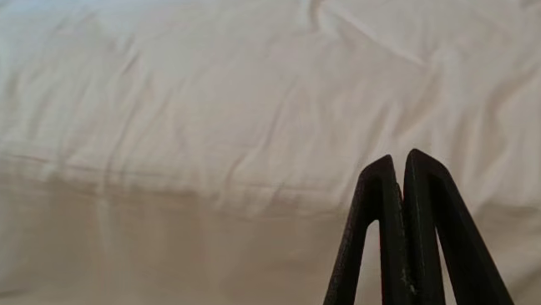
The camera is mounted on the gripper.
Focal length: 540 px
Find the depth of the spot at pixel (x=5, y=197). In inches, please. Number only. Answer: 21.0
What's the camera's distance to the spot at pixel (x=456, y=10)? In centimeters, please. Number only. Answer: 55.9
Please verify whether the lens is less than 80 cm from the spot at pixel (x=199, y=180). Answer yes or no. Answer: Yes.
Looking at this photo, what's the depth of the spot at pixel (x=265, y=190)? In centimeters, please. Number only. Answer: 44.0
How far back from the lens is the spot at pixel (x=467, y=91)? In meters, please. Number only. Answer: 0.450
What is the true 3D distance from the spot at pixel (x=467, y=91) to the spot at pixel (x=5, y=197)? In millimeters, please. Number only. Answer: 427
